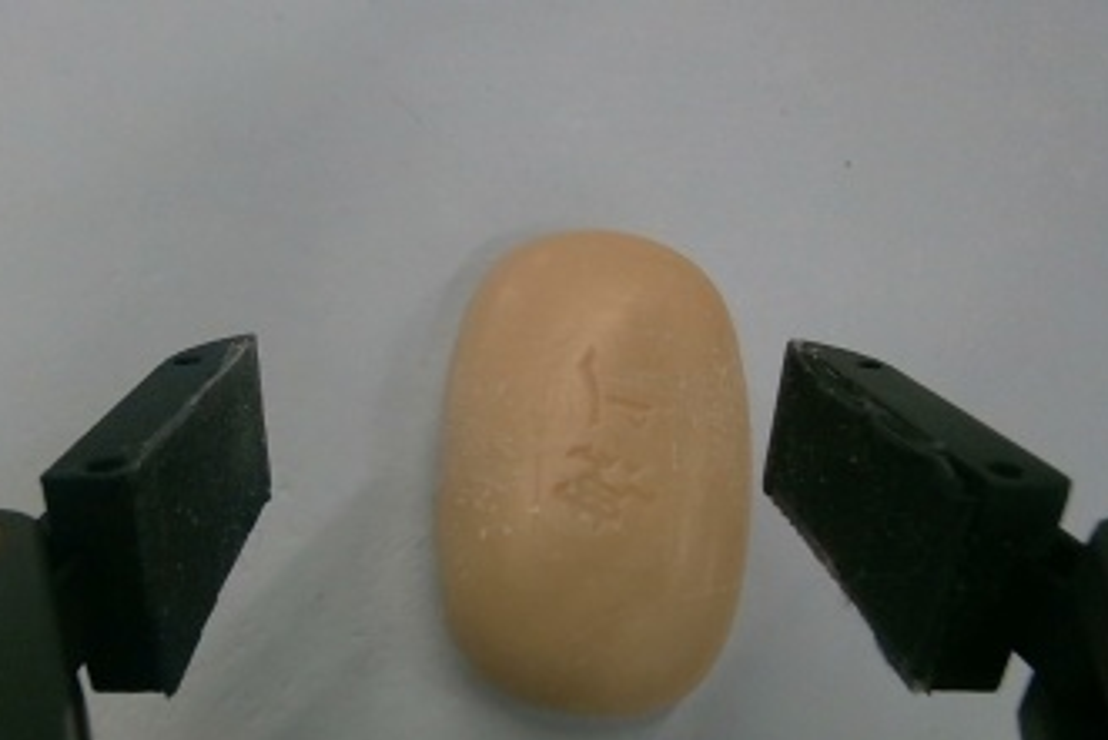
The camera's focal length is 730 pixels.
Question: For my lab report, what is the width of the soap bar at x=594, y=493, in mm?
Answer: 56 millimeters.

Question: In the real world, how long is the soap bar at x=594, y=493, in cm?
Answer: 9.0 centimeters.

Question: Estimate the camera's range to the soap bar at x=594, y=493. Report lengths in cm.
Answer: 12.6 centimeters.

